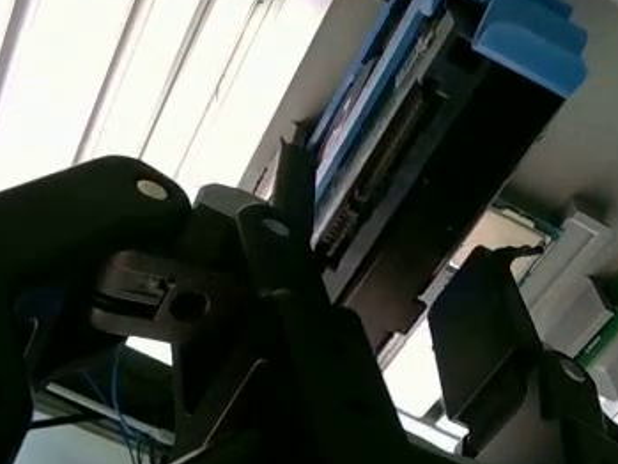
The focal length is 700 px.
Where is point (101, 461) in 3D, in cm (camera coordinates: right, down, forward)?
(-39.0, 43.2, 130.1)

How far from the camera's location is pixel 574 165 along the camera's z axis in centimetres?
26.7

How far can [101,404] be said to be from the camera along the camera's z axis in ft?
3.774

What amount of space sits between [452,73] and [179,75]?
0.593ft

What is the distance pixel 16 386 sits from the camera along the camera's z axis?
0.067m

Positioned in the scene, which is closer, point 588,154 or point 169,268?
point 169,268

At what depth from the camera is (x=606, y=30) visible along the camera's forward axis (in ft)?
0.804

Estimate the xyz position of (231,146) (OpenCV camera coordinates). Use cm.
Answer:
(-3.1, -3.4, 28.6)

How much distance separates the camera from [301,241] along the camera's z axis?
0.114 metres

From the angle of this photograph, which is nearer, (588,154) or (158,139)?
(588,154)

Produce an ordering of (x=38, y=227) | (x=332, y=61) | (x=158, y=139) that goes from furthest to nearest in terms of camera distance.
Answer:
1. (x=158, y=139)
2. (x=332, y=61)
3. (x=38, y=227)

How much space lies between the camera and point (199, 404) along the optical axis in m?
0.104

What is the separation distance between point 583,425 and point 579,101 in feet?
0.613

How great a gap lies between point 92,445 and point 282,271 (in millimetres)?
1303

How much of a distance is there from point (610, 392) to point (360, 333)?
0.264m

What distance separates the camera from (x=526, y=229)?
269 mm

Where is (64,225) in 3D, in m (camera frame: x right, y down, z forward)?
(-0.032, -0.001, 0.092)

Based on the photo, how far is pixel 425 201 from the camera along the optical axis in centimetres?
12.1

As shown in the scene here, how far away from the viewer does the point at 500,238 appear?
271 millimetres

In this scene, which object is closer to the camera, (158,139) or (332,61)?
(332,61)

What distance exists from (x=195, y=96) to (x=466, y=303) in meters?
0.167

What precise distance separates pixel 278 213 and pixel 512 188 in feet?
0.579

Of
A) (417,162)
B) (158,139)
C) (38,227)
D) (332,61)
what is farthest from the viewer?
(158,139)
